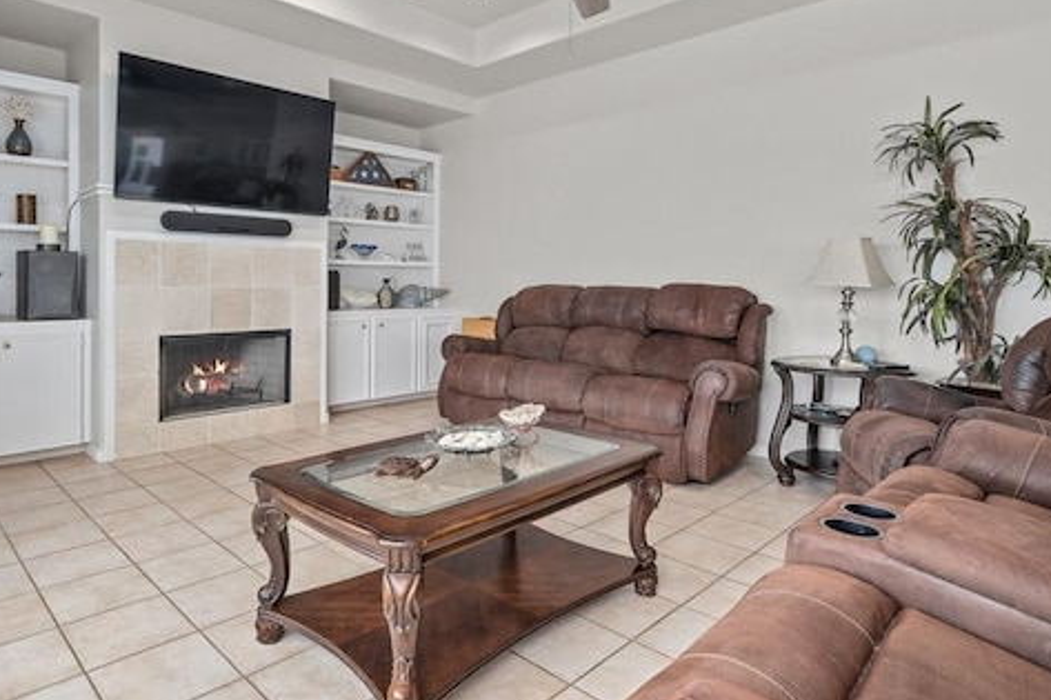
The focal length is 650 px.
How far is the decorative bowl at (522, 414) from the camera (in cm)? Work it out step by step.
Endpoints: (499, 419), (546, 407)
True span ≈ 18.4 cm
Span in pixels = √((546 − 499)² + (419 − 407)²) = 49 px
Distance = focal length × true span ÷ span in pixels = 650 × 18.4 ÷ 49 = 244.1 cm
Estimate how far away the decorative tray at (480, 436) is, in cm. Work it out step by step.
Endpoints: (434, 439), (517, 438)
True span ≈ 29.5 cm
Span in pixels = √((517 − 434)² + (439 − 438)²) = 83 px
Distance = focal length × true span ÷ span in pixels = 650 × 29.5 ÷ 83 = 231.0 cm
